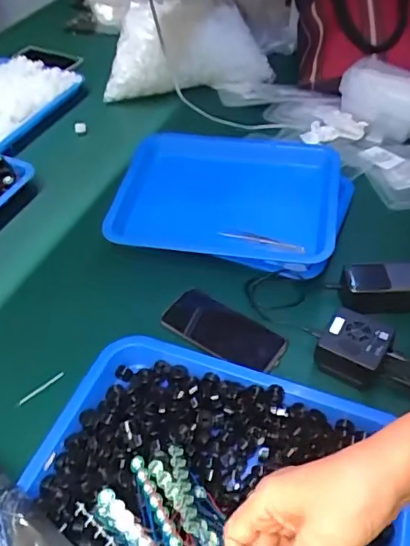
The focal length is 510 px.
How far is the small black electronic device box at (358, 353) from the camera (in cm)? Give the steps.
Edge pixels: (321, 333), (382, 362)
Actual size ≈ 8.3 cm
Size in pixels = √((382 − 321)² + (362 − 333)²) = 68 px
Depth = focal length × actual size / size in pixels = 510 × 8.3 / 68 = 62.2 cm
